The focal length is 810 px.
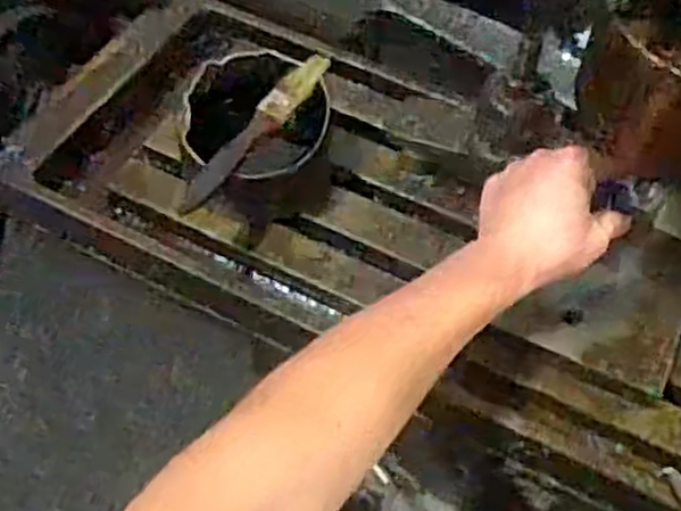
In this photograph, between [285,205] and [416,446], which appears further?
[416,446]

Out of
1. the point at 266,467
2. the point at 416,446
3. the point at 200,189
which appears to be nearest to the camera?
the point at 266,467

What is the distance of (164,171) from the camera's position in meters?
0.616

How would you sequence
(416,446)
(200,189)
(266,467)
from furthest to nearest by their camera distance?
(416,446), (200,189), (266,467)

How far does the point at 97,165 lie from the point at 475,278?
0.360 metres

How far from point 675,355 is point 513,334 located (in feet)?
0.336

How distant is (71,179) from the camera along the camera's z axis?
0.635 m

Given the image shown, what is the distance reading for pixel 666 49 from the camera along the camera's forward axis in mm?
376

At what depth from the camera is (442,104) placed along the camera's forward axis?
1.991 ft

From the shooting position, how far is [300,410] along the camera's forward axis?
33.9 cm

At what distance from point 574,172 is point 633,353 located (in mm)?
117

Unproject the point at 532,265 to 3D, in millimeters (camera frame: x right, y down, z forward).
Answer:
(106, 6, 439)

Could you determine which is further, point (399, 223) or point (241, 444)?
point (399, 223)

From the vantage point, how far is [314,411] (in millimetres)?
341

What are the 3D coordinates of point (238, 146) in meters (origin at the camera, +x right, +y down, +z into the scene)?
(-0.067, -0.073, 0.547)

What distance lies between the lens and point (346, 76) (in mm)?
600

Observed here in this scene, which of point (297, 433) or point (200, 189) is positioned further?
point (200, 189)

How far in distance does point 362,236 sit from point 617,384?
0.207 metres

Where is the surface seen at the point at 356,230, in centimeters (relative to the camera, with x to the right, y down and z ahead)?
(1.3, -1.8, 58.9)

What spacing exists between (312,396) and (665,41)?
234 millimetres

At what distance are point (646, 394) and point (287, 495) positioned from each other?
0.257 meters

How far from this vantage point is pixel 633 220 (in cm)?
52.3

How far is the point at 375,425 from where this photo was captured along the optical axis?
36.3 centimetres
